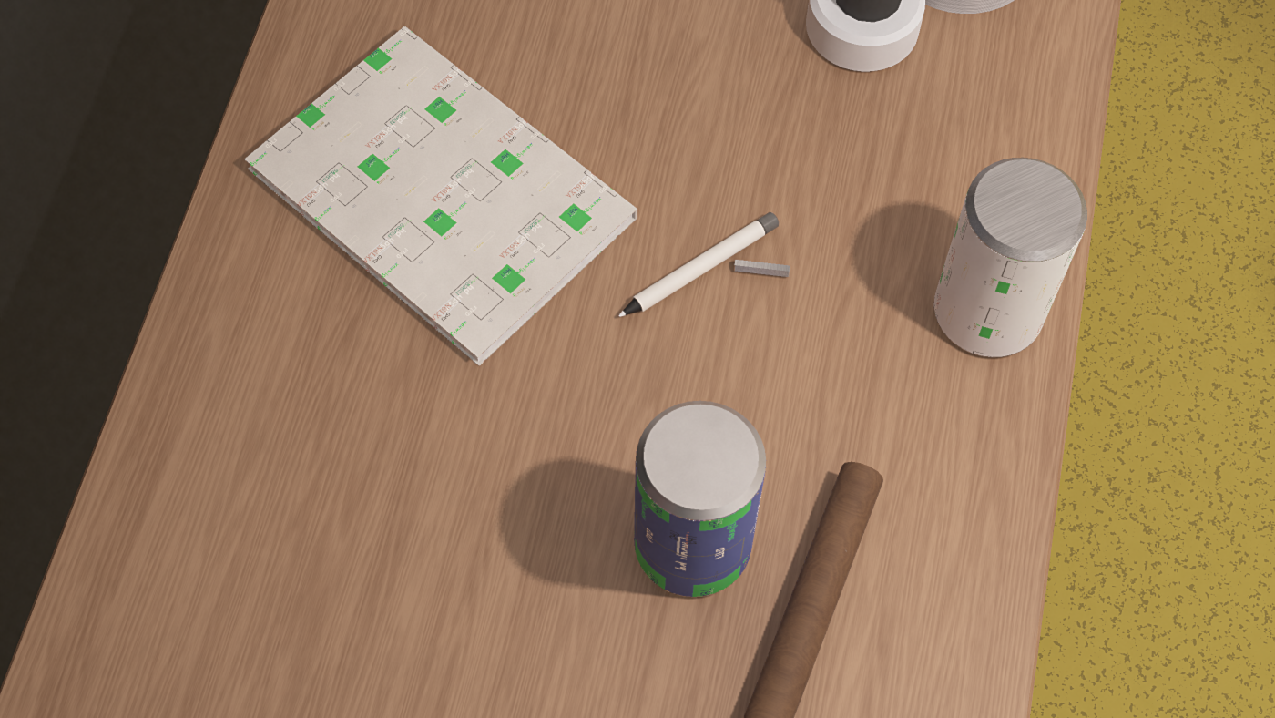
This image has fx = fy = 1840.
Q1. Not the pixel distance, the real one: how far is the surface at column 35, row 591 from the can at pixel column 1009, row 255?
(A) 337 centimetres (B) 663 centimetres (C) 171 centimetres (D) 87 centimetres
A1. (D)

Q2. Guess how far the can at pixel column 1009, row 255 is from the lens.
(A) 212 centimetres (B) 978 centimetres (C) 99 centimetres (D) 455 centimetres
A2. (C)

Q3. How far does the surface at column 373, row 140 sit from the pen at pixel column 701, row 264?
(A) 22 centimetres (B) 10 centimetres
A3. (A)

Q4. Would you say the surface at column 562, row 581 lies more than 80 centimetres from where the camera is?
(A) No (B) Yes
A4. (B)

